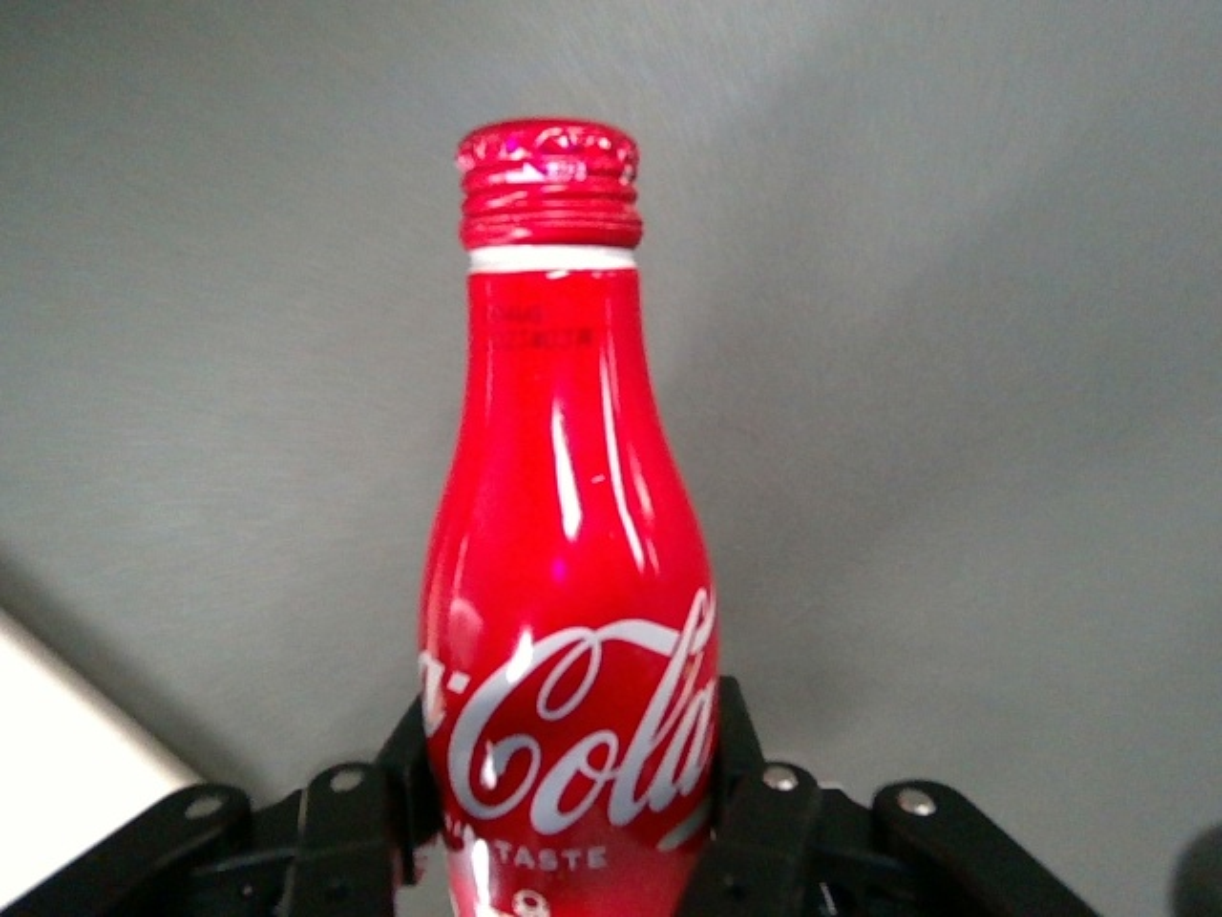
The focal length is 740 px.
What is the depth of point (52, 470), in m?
0.212
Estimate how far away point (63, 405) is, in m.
0.209
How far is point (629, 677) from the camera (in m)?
0.098
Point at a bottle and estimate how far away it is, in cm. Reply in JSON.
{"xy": [569, 606], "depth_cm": 9.6}
